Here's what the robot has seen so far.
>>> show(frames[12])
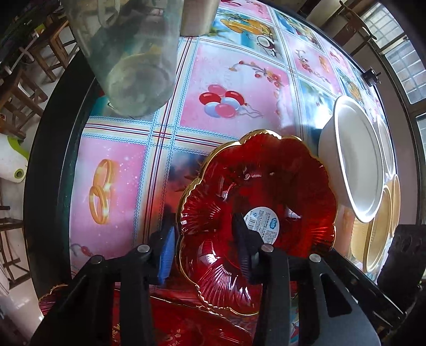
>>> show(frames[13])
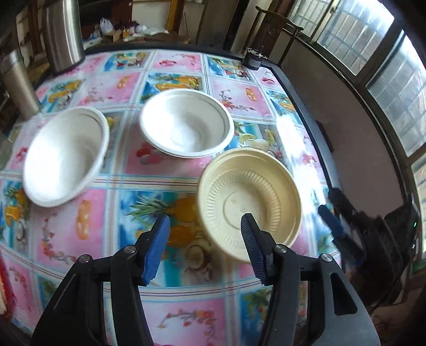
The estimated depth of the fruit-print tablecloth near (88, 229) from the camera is 16.5 cm.
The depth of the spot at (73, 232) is 15.6 cm.
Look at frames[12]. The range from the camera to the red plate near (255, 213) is 14.0 cm.
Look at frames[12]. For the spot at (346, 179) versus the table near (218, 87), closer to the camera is the spot at (346, 179).
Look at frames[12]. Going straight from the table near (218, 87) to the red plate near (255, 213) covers 12.7 cm.
